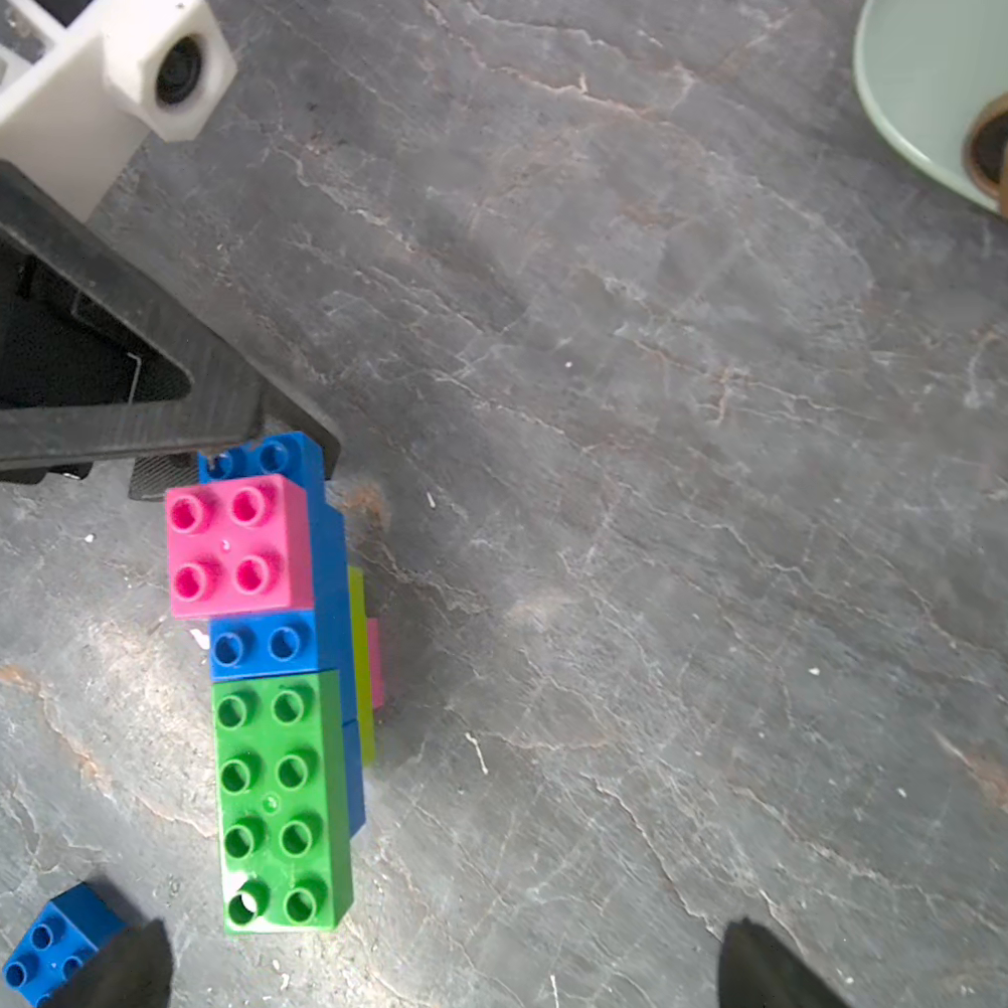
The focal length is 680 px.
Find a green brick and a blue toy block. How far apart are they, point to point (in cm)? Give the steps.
Green brick: at (280, 716), depth ≈ 18.2 cm
Blue toy block: at (72, 931), depth ≈ 24.8 cm
Difference in the image plane ≈ 12.6 cm
Depth difference = 24.8 - 18.2 = 6.6 cm
Distance = √(difference in the image plane² + depth difference²) = √(12.6² + 6.6²) = 14.2 cm
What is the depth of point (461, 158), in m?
0.27
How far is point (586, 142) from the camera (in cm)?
26.8
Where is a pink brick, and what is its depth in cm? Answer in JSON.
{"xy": [239, 523], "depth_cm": 16.5}
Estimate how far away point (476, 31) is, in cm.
27.7
